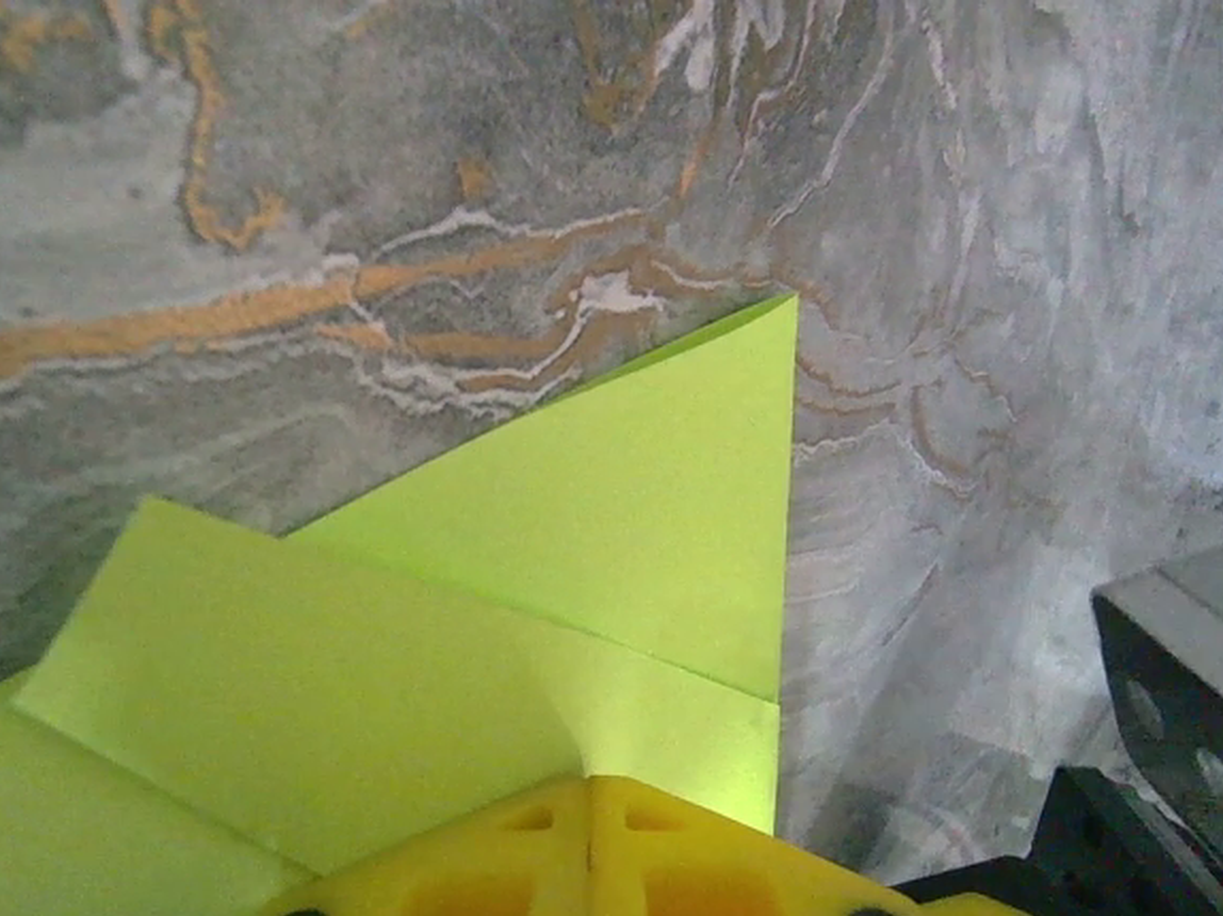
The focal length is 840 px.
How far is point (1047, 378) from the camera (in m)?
0.19
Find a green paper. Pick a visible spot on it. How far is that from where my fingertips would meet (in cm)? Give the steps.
Where the fingertips would meet: at (582, 826), depth: about 9.3 cm
Green paper: at (335, 704), depth: about 6.4 cm
Forward = object depth - fingertip depth = 6.4 - 9.3 = -2.9 cm
Right of the fingertips: about -1.9 cm
Down from the fingertips: about -2.0 cm
Total distance = sqrt(forward^2 + right^2 + down^2) = sqrt((-2.9)^2 + (-1.9)^2 + (-2.0)^2) = 4.0 cm
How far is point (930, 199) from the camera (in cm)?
11.7
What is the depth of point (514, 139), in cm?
6.2
